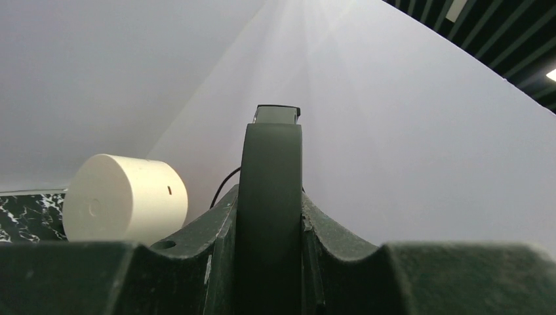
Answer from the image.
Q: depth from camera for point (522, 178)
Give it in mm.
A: Estimated at 635 millimetres.
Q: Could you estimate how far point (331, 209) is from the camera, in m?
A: 0.757 metres, roughly.
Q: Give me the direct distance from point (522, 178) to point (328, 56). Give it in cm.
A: It's about 55.2 centimetres.
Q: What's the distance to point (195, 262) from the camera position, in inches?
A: Approximately 2.6 inches.
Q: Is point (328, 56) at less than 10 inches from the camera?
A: No
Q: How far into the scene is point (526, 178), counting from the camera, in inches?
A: Somewhere near 25.0 inches.
